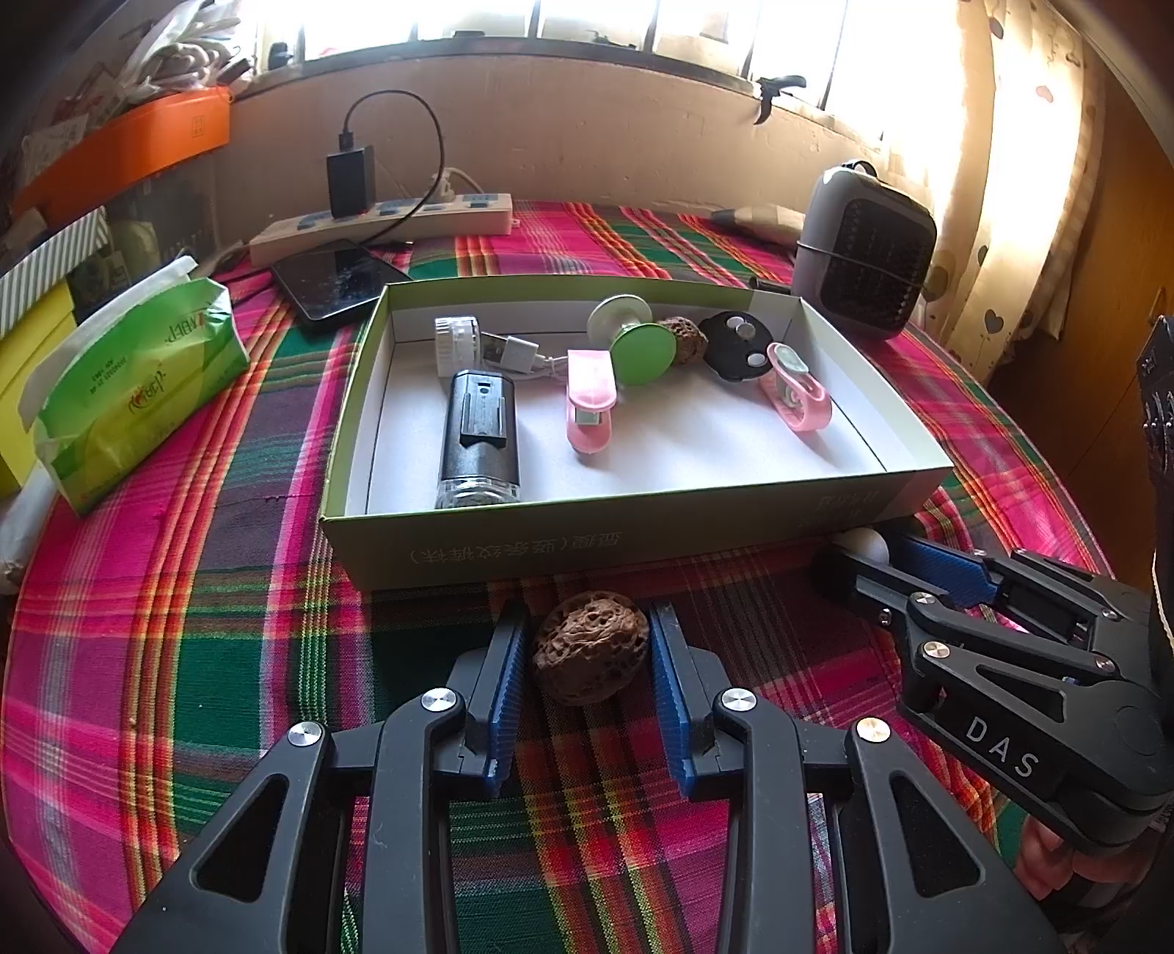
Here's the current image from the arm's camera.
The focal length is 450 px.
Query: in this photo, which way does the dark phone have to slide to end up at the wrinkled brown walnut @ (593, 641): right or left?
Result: Right.
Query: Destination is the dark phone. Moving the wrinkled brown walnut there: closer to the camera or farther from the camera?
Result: Farther.
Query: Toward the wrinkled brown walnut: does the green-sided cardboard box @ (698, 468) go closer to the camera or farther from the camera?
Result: Closer.
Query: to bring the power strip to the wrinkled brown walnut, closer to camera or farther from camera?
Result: Closer.
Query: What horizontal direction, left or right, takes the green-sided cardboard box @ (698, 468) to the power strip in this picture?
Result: Left.
